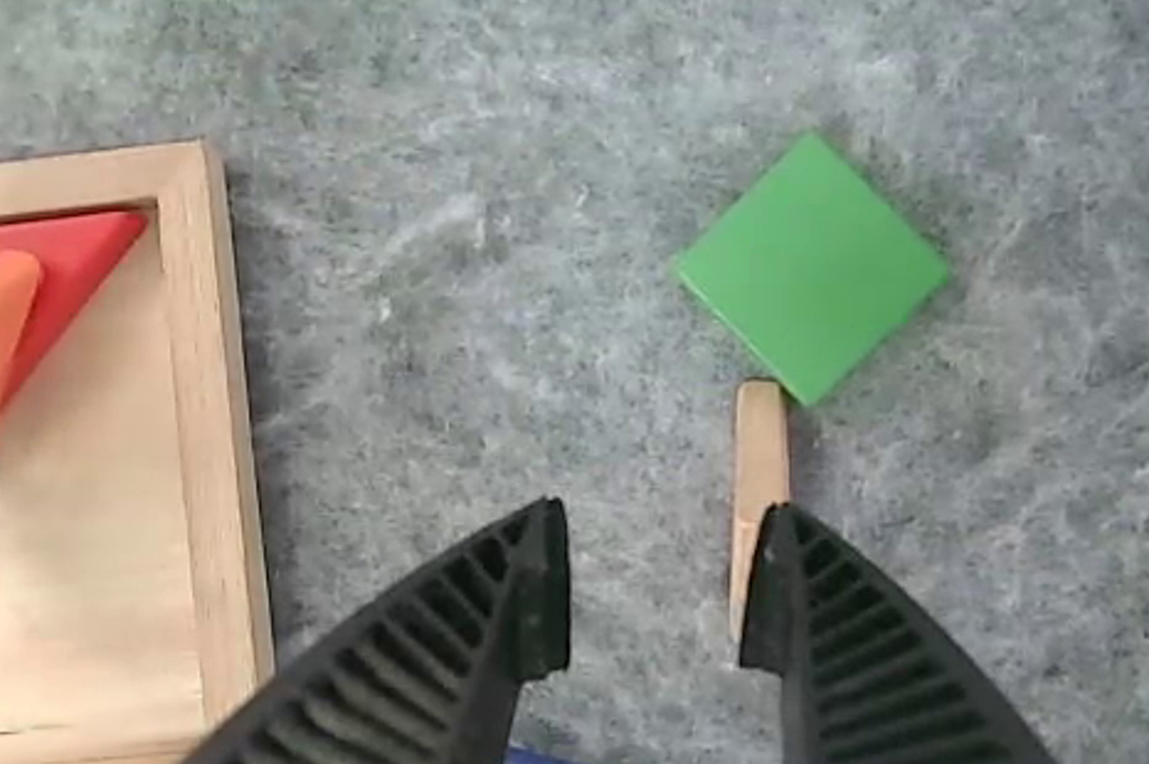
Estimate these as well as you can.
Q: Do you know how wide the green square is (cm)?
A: 3.6
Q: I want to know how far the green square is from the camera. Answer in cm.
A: 19.8
